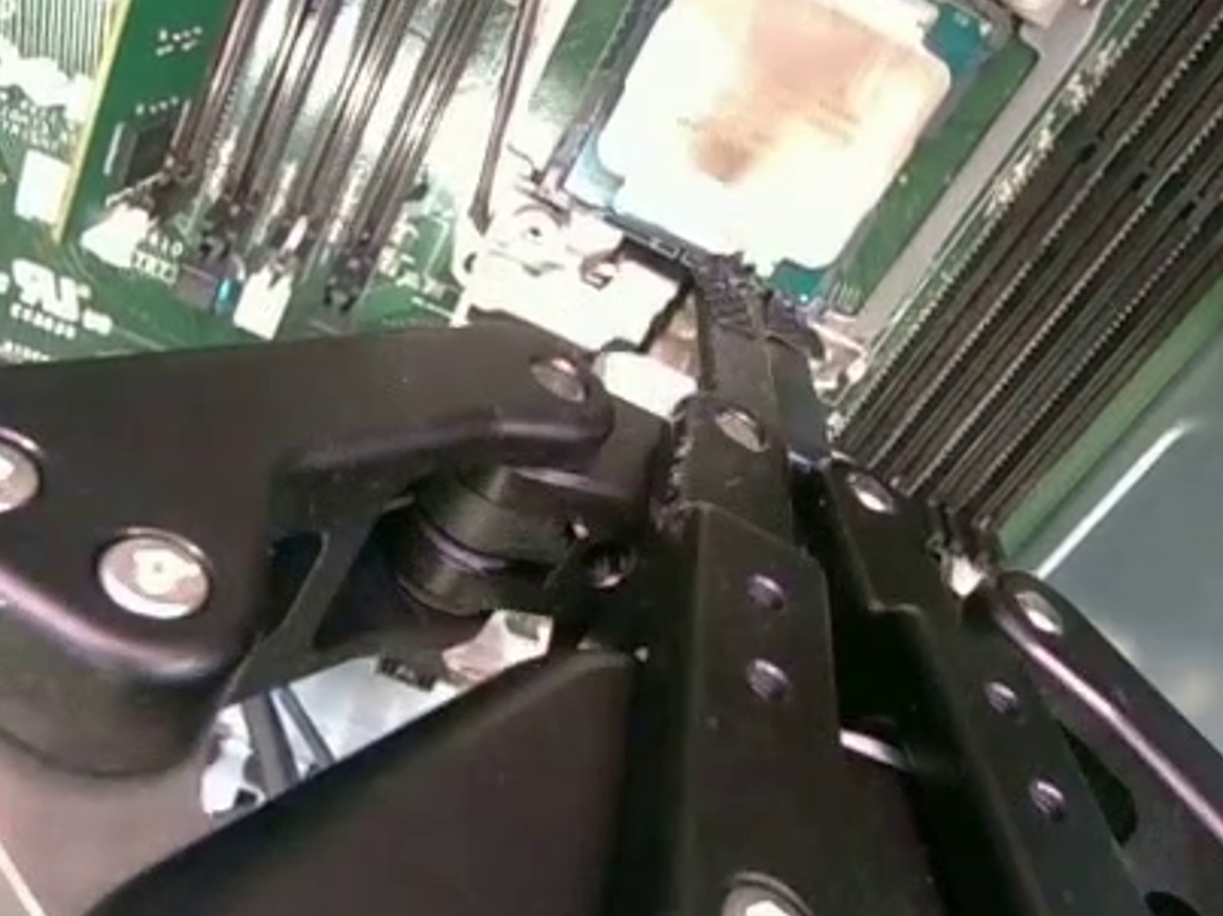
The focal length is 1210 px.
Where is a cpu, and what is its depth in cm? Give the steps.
Pixel: (787, 77)
Edge pixels: (646, 17), (904, 171)
Apparent size = √((904 - 646)² + (171 - 17)²) = 300 px
Real size ≈ 4.5 cm
Depth = focal length · real size / apparent size = 1210 · 4.5 / 300 = 18.1 cm
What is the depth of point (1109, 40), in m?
0.181
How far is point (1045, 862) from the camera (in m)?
0.077
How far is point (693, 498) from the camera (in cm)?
10.8
